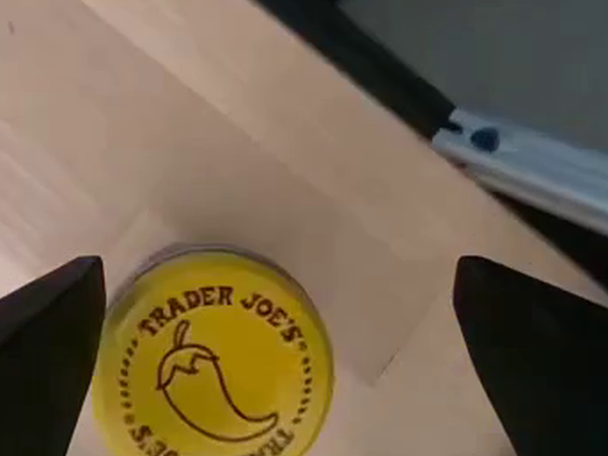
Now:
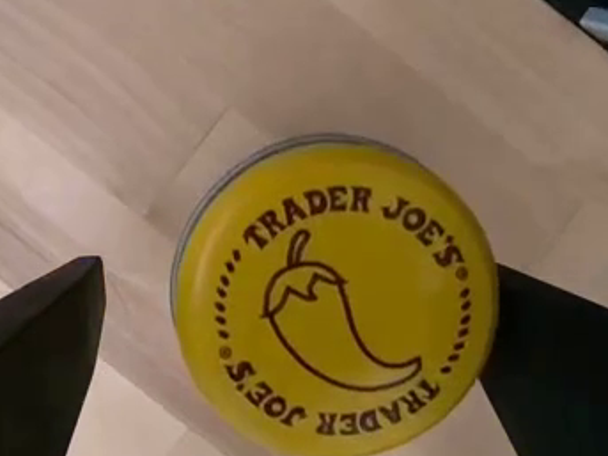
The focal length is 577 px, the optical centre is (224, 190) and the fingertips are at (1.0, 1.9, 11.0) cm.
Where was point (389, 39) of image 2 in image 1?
[279, 152]
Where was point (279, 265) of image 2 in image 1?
[167, 348]
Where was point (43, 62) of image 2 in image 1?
out of view
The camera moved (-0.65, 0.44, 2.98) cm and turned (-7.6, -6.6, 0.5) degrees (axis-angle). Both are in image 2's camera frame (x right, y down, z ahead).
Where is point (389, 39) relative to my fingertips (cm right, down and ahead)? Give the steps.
Match in image 1: (279, 152)
Lens distortion: small
Without the rotation = (279, 152) rotated by (7.6, 6.6, -0.5) degrees = (348, 72)
Disparity in x = 348 - 389 = -41 px
Pixels from centre = 348 - 224 = 124 px
Depth = (focal length × move right - pixels from centre × move ahead) / disparity = (577 × (-0.65) - 124 × 2.98) / (-41) = (-375.05 - 369.52) / (-41) = -744.57 / (-41) = 18.2 cm
Right of the camera = (x - centre x) × depth / focal length = (389 - 224) × 18.2 / 577 = 5.2 cm
Down from the camera = (y - centre y) × depth / focal length = (39 - 190) × 18.2 / 577 = -4.8 cm
From the fingertips = (right, down, depth) - fingertips = (5.2, -4.8, 18.2) - (1.0, 1.9, 11.0) = (4.2, -6.7, 7.2) cm
Between the fingers? no
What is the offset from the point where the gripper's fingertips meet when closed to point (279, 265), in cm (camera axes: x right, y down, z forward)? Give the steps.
Match in image 1: (167, 348)
Lens distortion: small
Without the rotation = (167, 348) rotated by (7.6, 6.6, -0.5) degrees = (235, 268)
Disparity in x = 235 - 279 = -44 px
Pixels from centre = 235 - 224 = 11 px
Depth = (focal length × move right - pixels from centre × move ahead) / disparity = (577 × (-0.65) - 11 × 2.98) / (-44) = (-375.05 - 32.78) / (-44) = -407.83 / (-44) = 9.3 cm
Right of the camera = (x - centre x) × depth / focal length = (279 - 224) × 9.3 / 577 = 0.9 cm
Down from the camera = (y - centre y) × depth / focal length = (265 - 190) × 9.3 / 577 = 1.2 cm
From the fingertips = (right, down, depth) - fingertips = (0.9, 1.2, 9.3) - (1.0, 1.9, 11.0) = (-0.1, -0.7, -1.7) cm
Between the fingers? maybe
